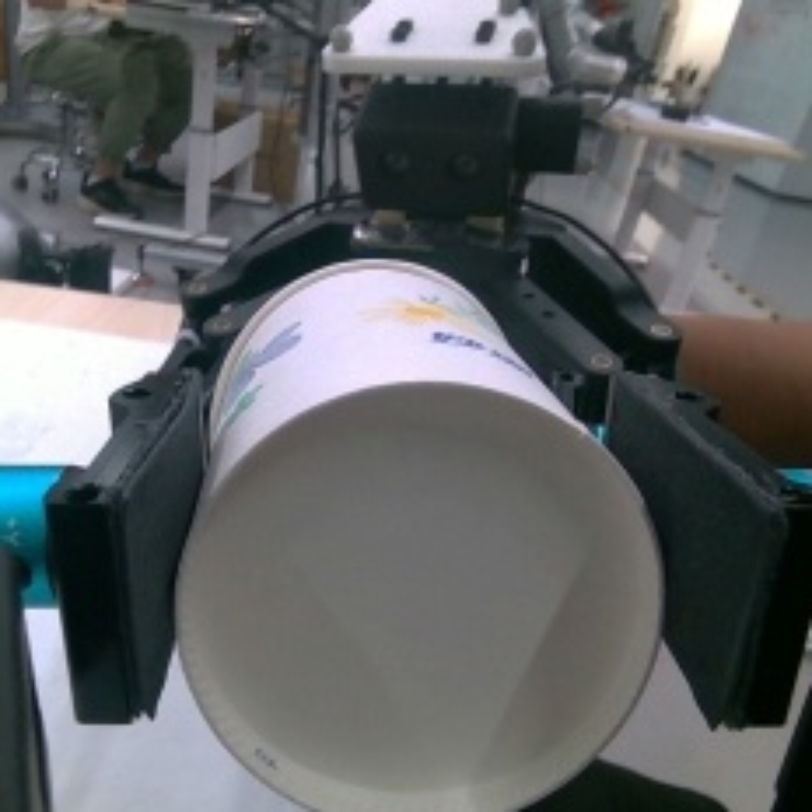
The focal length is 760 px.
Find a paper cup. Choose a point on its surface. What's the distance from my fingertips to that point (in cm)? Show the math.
Where the fingertips would meet: at (400, 469), depth: about 11.4 cm
Paper cup: at (421, 582), depth: about 8.4 cm
Ahead = object depth - fingertip depth = 8.4 - 11.4 = -3.0 cm
Right of the fingertips: about 0.0 cm
Down from the fingertips: about 1.1 cm
Distance = sqrt(ahead^2 + right^2 + down^2) = sqrt((-3.0)^2 + 0.0^2 + 1.1^2) = 3.2 cm
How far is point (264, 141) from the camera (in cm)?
326.8
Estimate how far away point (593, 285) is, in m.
0.197
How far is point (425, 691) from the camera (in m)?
0.087
